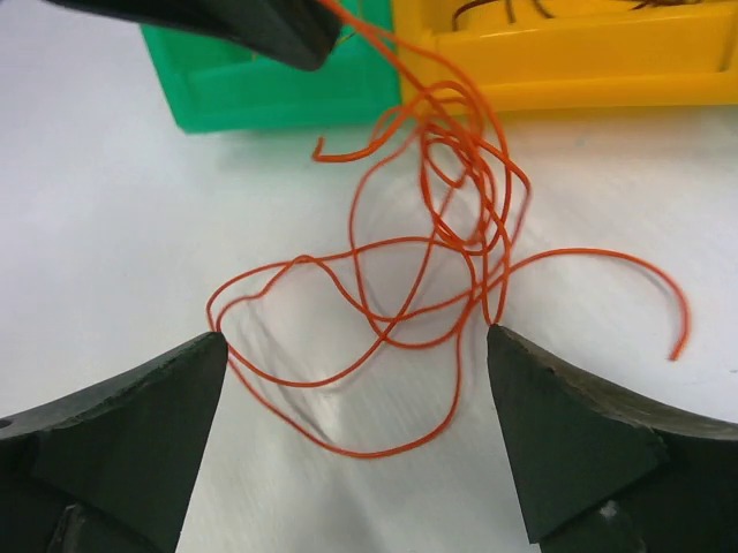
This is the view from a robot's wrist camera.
Should the end effector go left or right so it's aligned with the adjoining yellow bin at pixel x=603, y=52? -> right
how much further does the gripper need to advance to be level with the adjoining yellow bin
[centimeters] Roughly is fine. -> 7
